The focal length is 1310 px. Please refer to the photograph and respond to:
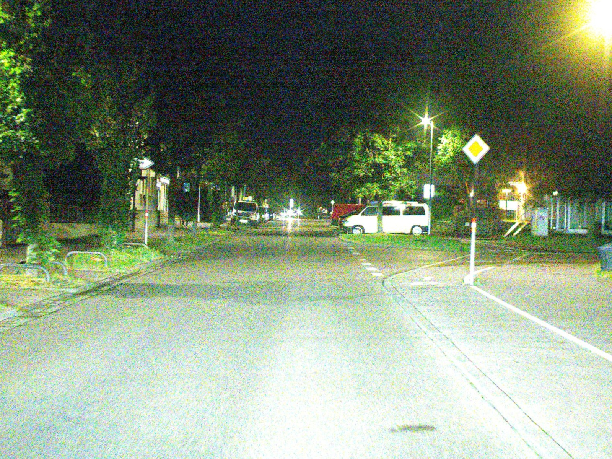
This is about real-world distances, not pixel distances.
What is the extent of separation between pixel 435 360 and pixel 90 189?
38.8 metres

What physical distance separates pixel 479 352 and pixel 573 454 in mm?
5773

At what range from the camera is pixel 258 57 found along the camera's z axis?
4815 centimetres

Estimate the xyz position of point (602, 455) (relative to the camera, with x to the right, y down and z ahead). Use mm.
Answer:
(1837, 1389, 8091)

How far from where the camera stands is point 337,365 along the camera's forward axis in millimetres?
12917

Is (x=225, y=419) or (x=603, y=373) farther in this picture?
(x=603, y=373)

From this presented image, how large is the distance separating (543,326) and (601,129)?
114 ft

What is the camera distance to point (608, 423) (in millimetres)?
9235

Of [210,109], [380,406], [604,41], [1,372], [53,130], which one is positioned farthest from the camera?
[604,41]

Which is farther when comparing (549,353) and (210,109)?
(210,109)

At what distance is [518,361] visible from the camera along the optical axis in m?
13.1

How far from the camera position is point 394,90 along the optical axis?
226ft

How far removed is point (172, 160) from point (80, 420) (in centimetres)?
3847

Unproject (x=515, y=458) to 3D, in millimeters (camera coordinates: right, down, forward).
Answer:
(1299, 1413, 8126)

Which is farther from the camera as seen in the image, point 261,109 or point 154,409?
point 261,109

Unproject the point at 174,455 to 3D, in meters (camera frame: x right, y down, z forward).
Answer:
(-0.82, 1.39, 8.16)

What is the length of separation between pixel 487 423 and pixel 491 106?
53.5 meters

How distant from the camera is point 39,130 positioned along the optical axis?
23876 mm

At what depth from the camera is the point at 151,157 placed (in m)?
38.4

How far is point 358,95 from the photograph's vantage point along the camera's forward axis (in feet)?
240

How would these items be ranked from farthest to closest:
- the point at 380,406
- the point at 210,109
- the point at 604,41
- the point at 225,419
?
the point at 604,41 > the point at 210,109 > the point at 380,406 > the point at 225,419

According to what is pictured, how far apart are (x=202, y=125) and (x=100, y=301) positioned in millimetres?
26785

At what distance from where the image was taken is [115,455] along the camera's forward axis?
8.14 m
